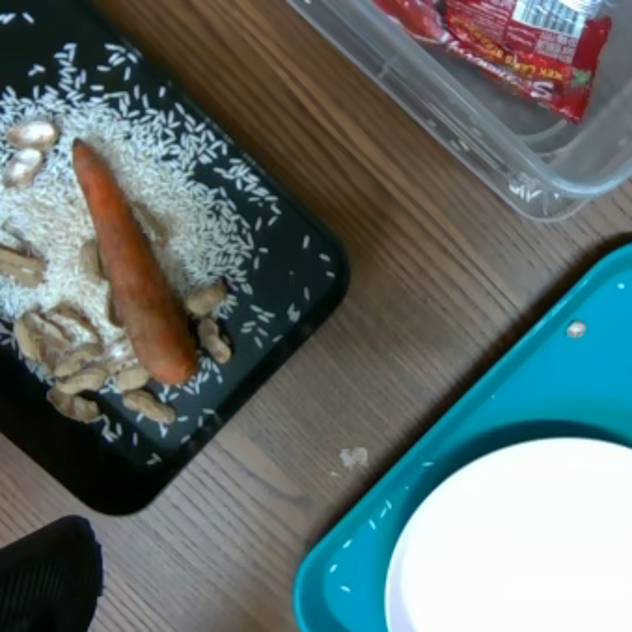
**Question:** Quick check: is the carrot stick @ x=161, y=342 less than 0.01m wide?
A) Yes
B) No
**Answer:** B)

**Question:** For the white plate @ x=534, y=556 to end up at the carrot stick @ x=161, y=342, does it shift right or left?
A) left
B) right
**Answer:** A)

**Question:** Please state whether the carrot stick @ x=161, y=342 is down or up from the white plate @ x=534, y=556 in the image frame.
A) down
B) up
**Answer:** B)

